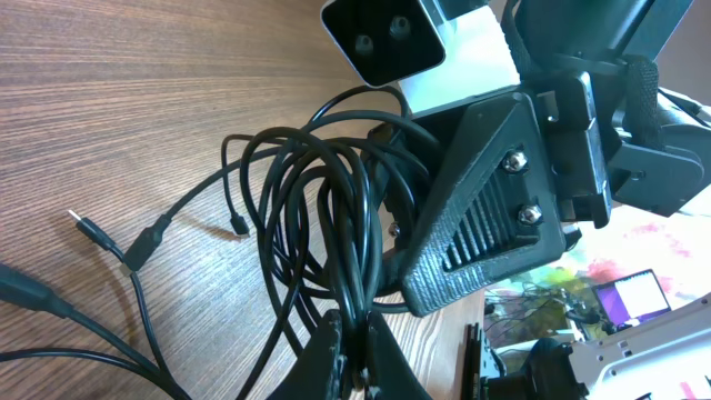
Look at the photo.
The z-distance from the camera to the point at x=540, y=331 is 2208mm.
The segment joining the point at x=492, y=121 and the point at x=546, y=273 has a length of 2536mm.
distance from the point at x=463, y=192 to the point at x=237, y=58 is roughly 346mm
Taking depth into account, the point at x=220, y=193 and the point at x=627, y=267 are 2579mm apart.
